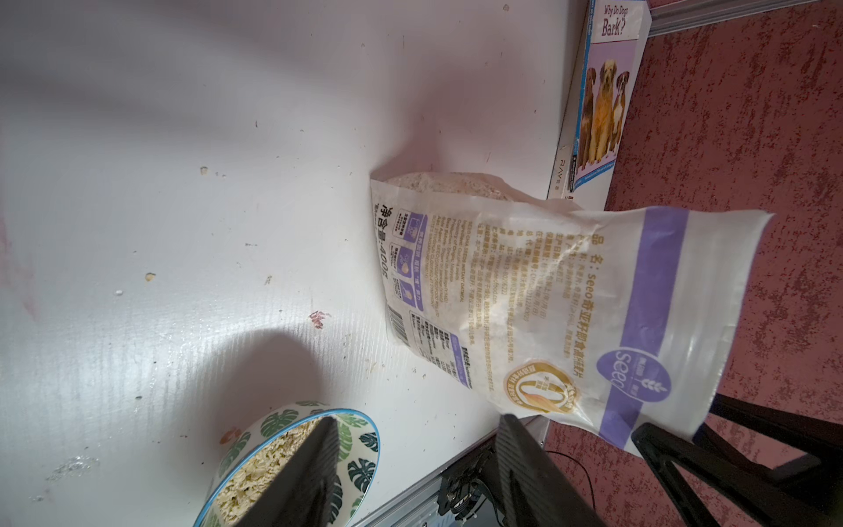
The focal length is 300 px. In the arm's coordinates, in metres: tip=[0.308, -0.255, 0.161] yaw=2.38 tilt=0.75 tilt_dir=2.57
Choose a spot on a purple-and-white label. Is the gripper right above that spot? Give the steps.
Purple-and-white label: at (633, 370)
Going straight down, the gripper lands at: (269, 284)
Gap right in the image ≈ 0.108 m
Gap up in the image ≈ -0.015 m
Image right, in the arm's axes = (cos(yaw), sin(yaw)) = (cos(2.38), sin(2.38)) = (-0.724, 0.690)
Image up, in the arm's axes = (-sin(yaw), cos(yaw)) = (-0.690, -0.724)
Move = gap right × image right + gap up × image up = 0.108 × (-0.724, 0.690) + (-0.015) × (-0.690, -0.724) = (-0.068, 0.085) m
Goal = tip + move = (0.308, -0.255) + (-0.068, 0.085) = (0.240, -0.170) m
Length of the move = √((-0.068)² + 0.085²) = 0.109 m
Lined up (within 0.02 m)? 0.109 ≥ 0.02, so no
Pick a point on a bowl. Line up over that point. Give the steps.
Bowl: at (358, 458)
Going straight down, the gripper lands at: (269, 284)
Gap right in the image ≈ 0.033 m
Gap up in the image ≈ -0.139 m
Image right, in the arm's axes = (cos(yaw), sin(yaw)) = (cos(2.38), sin(2.38)) = (-0.724, 0.690)
Image up, in the arm's axes = (-sin(yaw), cos(yaw)) = (-0.690, -0.724)
Move = gap right × image right + gap up × image up = 0.033 × (-0.724, 0.690) + (-0.139) × (-0.690, -0.724) = (0.072, 0.123) m
Goal = tip + move = (0.308, -0.255) + (0.072, 0.123) = (0.380, -0.132) m
Length of the move = √(0.072² + 0.123²) = 0.143 m
Lined up to begin with (within 0.02 m)? 0.143 ≥ 0.02, so no
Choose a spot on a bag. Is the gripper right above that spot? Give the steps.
Bag: at (578, 312)
Going straight down, the gripper lands at: (269, 284)
Gap right in the image ≈ 0.097 m
Gap up in the image ≈ 0.008 m (as if seen from straight overhead; perspective puts the point's pixel below the landing spot)
Image right, in the arm's axes = (cos(yaw), sin(yaw)) = (cos(2.38), sin(2.38)) = (-0.724, 0.690)
Image up, in the arm's axes = (-sin(yaw), cos(yaw)) = (-0.690, -0.724)
Move = gap right × image right + gap up × image up = 0.097 × (-0.724, 0.690) + 0.008 × (-0.690, -0.724) = (-0.076, 0.061) m
Goal = tip + move = (0.308, -0.255) + (-0.076, 0.061) = (0.232, -0.194) m
Length of the move = √((-0.076)² + 0.061²) = 0.097 m
Lined up (within 0.02 m)? 0.097 ≥ 0.02, so no
